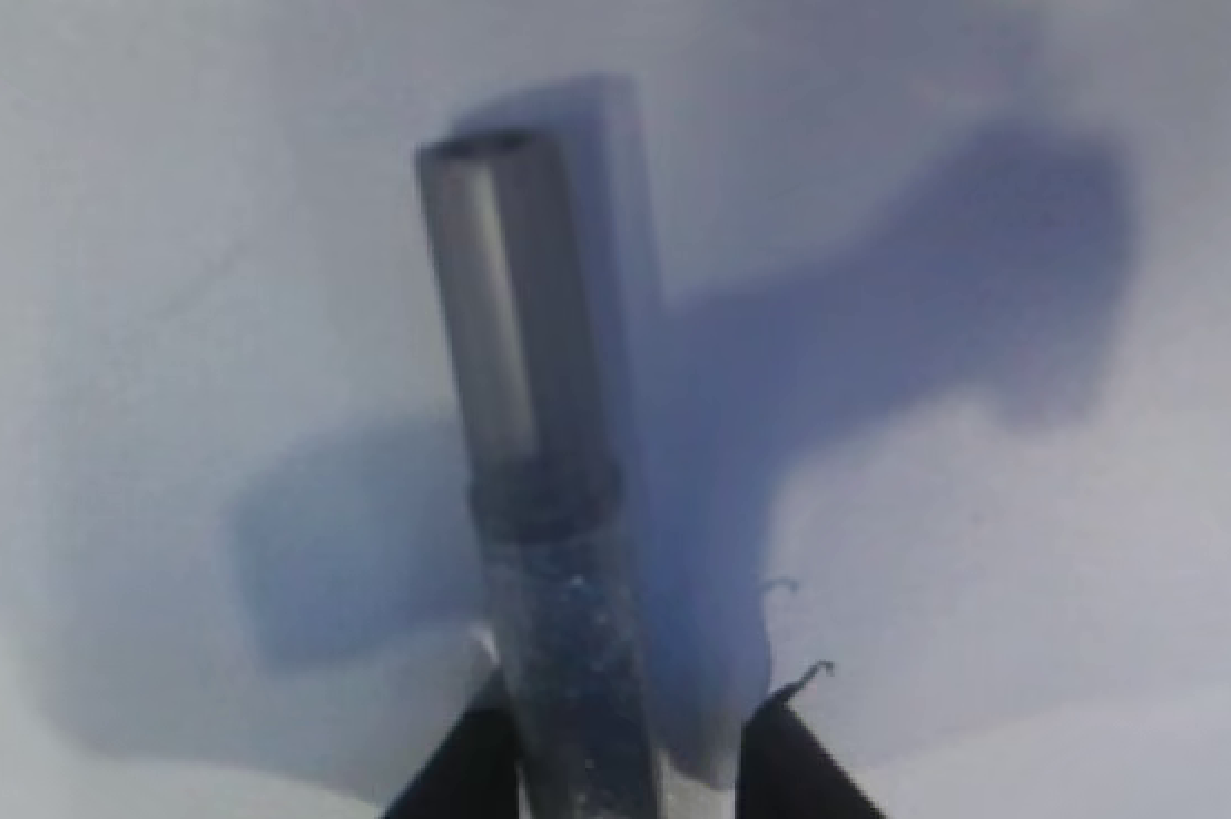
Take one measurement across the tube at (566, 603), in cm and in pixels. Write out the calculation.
True span ≈ 1.3 cm
Endpoints: (491, 615), (632, 593)
Span in pixels = √((632 − 491)² + (615 − 593)²) = 143 px
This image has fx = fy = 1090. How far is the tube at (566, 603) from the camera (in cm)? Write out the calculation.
Depth = focal length × true span ÷ span in pixels = 1090 × 1.3 ÷ 143 = 9.9 cm
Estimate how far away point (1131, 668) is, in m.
0.129
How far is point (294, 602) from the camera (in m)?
0.105
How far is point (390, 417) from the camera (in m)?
0.098
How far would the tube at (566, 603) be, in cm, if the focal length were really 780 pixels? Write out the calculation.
Depth = focal length × true span ÷ span in pixels = 780 × 1.3 ÷ 143 = 7.1 cm
